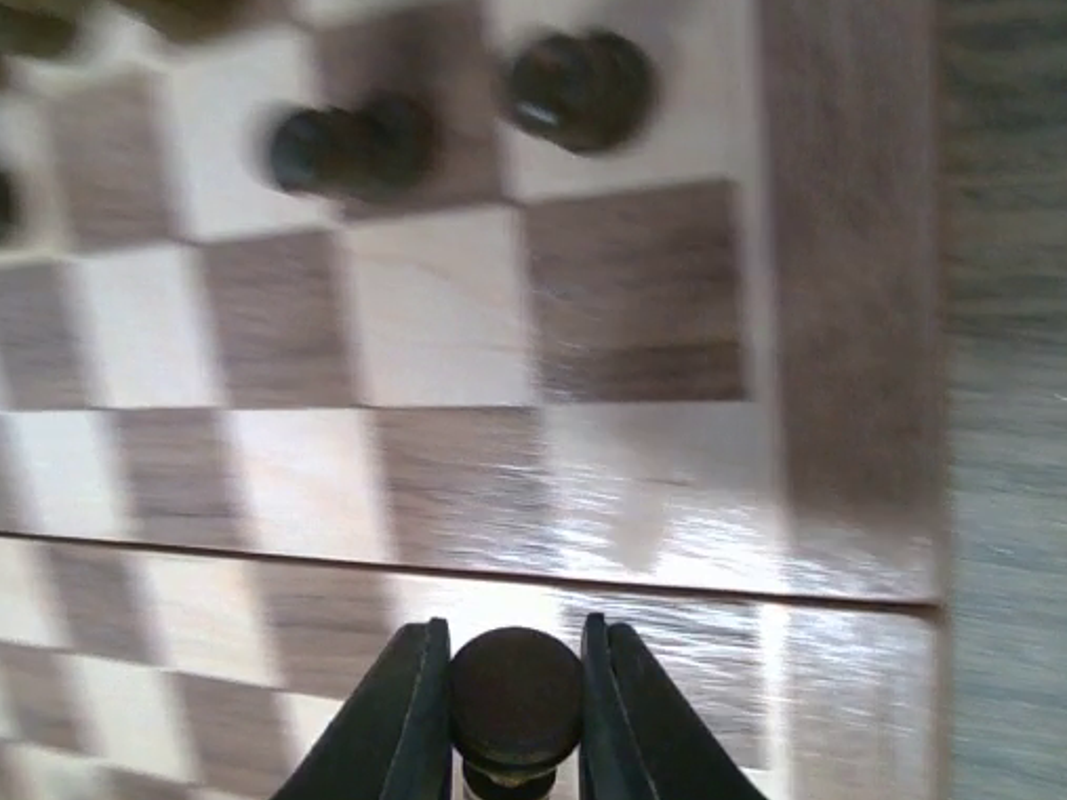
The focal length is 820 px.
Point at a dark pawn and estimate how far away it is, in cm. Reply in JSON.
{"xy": [367, 154], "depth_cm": 10.7}
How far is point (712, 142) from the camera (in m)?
0.10
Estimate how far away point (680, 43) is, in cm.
10.4
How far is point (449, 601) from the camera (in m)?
0.14
